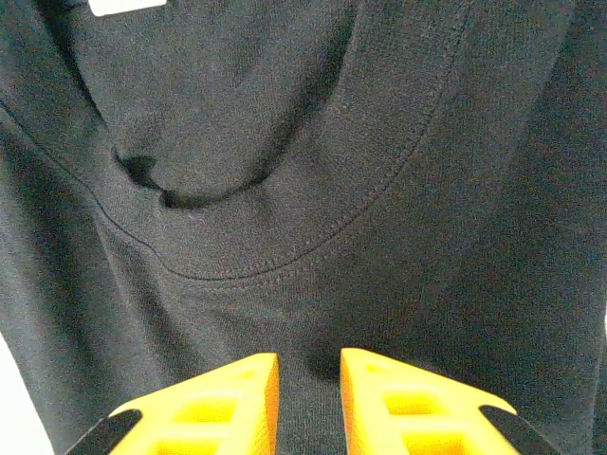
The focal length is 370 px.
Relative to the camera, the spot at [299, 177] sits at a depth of 9.4 centimeters.
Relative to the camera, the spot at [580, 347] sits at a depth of 9.1 centimeters.
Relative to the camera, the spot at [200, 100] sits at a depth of 10.8 centimeters.
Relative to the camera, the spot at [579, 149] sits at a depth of 8.3 centimeters.
